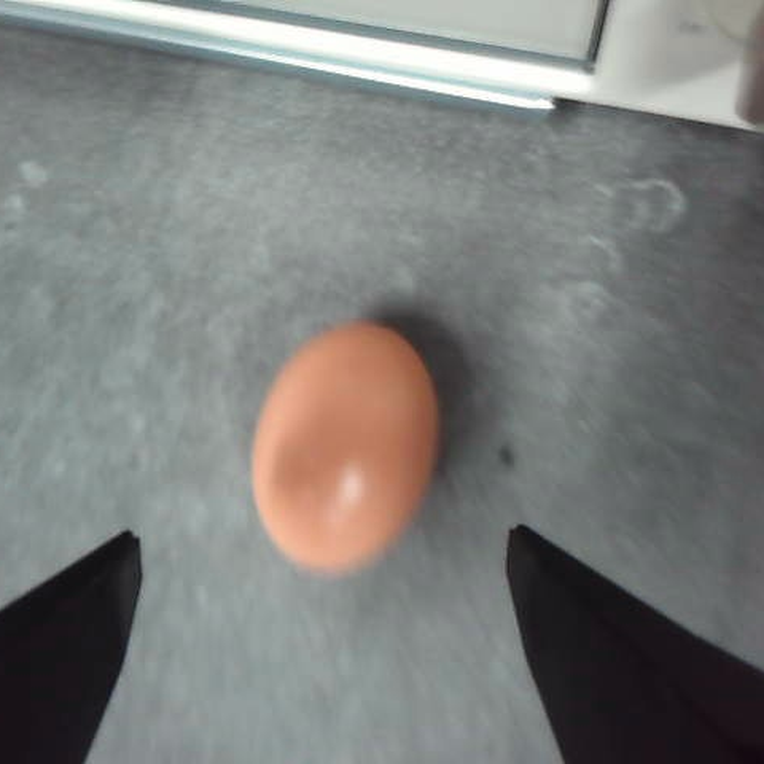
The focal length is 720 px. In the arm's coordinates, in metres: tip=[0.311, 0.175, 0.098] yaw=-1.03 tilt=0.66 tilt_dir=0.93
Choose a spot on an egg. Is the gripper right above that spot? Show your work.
Egg: at (344, 454)
Going straight down, the gripper lands at: (378, 552)
Error right in the picture ≈ -0.006 m
Error up in the picture ≈ 0.021 m
Picture right, in the arm's axes = (cos(yaw), sin(yaw)) = (cos(-1.03), sin(-1.03)) = (0.515, -0.857)
Picture up, in the arm's axes = (-sin(yaw), cos(yaw)) = (0.857, 0.515)
Move = error right · picture right + error up · picture up = -0.006 · (0.515, -0.857) + 0.021 · (0.857, 0.515) = (0.015, 0.016) m
New position = tip + move = (0.311, 0.175) + (0.015, 0.016) = (0.326, 0.191) m
Length of the move = √(0.015² + 0.016²) = 0.022 m
Lined up (within 0.02 m)? 0.022 ≥ 0.02, so no
